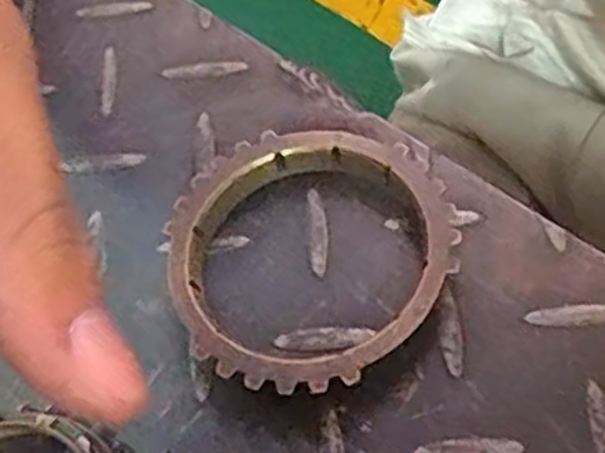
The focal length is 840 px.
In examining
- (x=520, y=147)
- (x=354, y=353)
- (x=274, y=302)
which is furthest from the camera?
(x=520, y=147)

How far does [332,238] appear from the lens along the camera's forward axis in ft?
0.664

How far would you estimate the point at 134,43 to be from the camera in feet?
0.804

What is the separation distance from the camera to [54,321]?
121 millimetres

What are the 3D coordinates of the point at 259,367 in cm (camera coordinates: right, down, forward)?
(-0.9, 3.0, 17.9)

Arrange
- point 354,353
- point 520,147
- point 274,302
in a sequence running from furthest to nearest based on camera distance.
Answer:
1. point 520,147
2. point 274,302
3. point 354,353

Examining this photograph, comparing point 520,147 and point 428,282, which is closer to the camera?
point 428,282

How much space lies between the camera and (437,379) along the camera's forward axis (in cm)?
18.0

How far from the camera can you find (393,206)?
20.4cm

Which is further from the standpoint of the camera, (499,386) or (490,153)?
(490,153)

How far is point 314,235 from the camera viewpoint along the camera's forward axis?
0.668 feet

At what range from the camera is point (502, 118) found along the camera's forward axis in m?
0.427

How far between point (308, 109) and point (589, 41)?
273 millimetres

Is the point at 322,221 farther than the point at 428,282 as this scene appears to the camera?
Yes

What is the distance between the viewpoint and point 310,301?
0.195m

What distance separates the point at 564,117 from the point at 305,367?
27.2 cm

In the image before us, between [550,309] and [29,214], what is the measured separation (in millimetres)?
113

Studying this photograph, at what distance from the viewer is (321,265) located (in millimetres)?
199

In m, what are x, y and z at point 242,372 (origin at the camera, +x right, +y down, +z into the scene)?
(-0.013, 0.031, 0.179)

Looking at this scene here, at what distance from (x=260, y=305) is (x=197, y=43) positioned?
0.283ft

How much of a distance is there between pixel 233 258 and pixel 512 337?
2.71 inches

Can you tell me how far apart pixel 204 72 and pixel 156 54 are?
0.66 inches

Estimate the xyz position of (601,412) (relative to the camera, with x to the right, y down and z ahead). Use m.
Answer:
(0.061, 0.038, 0.170)
